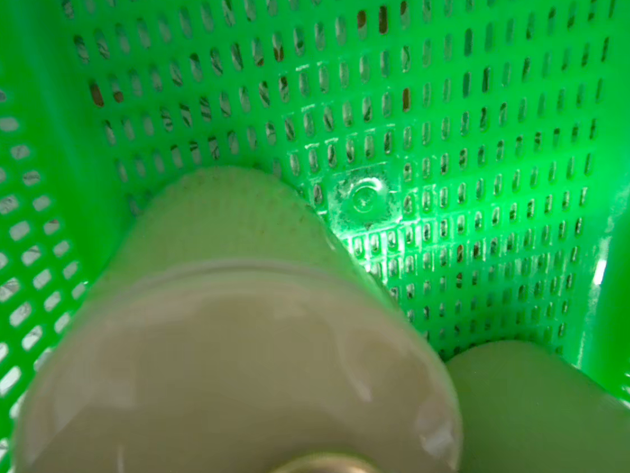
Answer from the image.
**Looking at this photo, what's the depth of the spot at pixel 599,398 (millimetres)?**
144 millimetres or so.

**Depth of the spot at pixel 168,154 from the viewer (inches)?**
Around 4.8 inches.

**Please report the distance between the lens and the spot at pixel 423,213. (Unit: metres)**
Close to 0.148 metres.

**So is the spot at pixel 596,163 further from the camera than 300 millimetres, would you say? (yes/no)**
No

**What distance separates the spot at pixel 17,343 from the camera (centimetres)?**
Roughly 9.1 centimetres.

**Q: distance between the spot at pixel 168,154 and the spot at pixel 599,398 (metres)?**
It comes to 0.166 metres.

